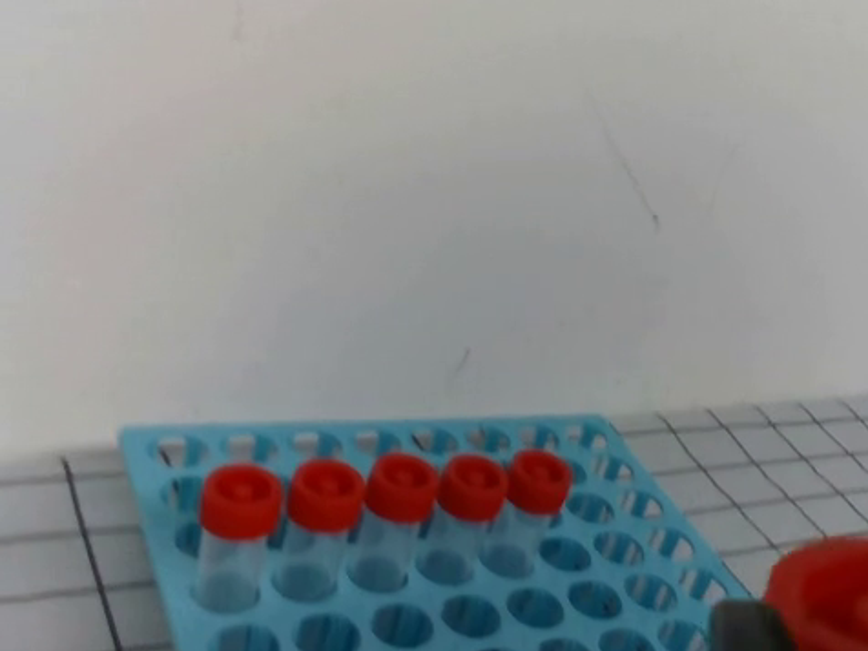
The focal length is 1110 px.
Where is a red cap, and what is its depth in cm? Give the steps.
Pixel: (241, 500)
Edges: (201, 497), (280, 507)
Apparent size = sqrt((280 - 201)^2 + (507 - 497)^2) = 80 px
Real size: about 3.0 cm
Distance = focal length * real size / apparent size = 1110 * 3.0 / 80 = 41.6 cm
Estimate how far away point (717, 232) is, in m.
0.714
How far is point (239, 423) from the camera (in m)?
0.570
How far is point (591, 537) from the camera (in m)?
0.567
